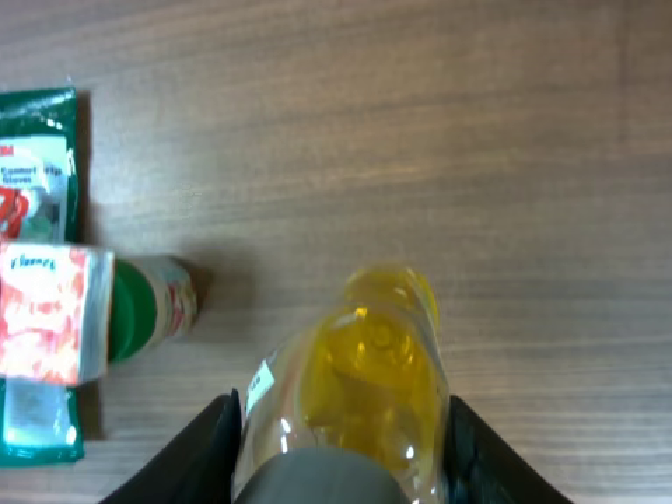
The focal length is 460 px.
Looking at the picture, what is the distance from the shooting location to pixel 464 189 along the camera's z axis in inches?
12.31

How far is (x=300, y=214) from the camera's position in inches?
13.01

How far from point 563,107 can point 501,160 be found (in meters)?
0.053

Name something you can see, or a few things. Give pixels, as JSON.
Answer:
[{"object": "yellow bottle", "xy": [370, 349]}]

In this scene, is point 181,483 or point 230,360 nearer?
point 181,483

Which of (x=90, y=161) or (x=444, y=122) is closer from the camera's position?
(x=444, y=122)

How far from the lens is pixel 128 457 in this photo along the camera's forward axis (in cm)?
35.6

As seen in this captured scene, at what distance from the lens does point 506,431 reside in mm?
313

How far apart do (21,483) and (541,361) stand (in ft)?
1.375

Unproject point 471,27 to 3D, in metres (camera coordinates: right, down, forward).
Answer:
(0.093, -0.155, 0.310)

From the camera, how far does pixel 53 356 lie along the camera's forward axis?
243 millimetres

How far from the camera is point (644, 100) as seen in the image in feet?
0.964

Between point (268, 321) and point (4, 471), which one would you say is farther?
point (4, 471)

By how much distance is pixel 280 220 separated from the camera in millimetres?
333

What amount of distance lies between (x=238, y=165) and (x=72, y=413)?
229 millimetres

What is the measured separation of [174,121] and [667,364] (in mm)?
386

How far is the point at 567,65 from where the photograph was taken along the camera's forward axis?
0.301m

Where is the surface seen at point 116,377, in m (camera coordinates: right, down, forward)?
(-0.172, 0.098, 0.356)
